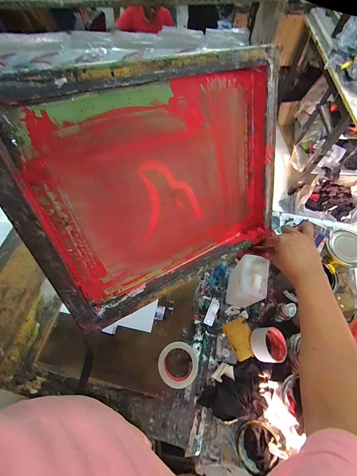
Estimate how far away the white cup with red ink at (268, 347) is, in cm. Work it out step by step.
Edge pixels: (250, 345), (286, 345)
Physical size ≈ 9.6 cm
Size in the image = 286 − 250 = 36 px
Focal length ≈ 210 px
Depth = focal length × physical size / size in the image = 210 × 9.6 / 36 = 56.0 cm
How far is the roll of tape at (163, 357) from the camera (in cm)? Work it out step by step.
Edge pixels: (178, 341), (178, 389)
Physical size ≈ 13.2 cm
Size in the image = 389 − 341 = 48 px
Depth = focal length × physical size / size in the image = 210 × 13.2 / 48 = 57.8 cm
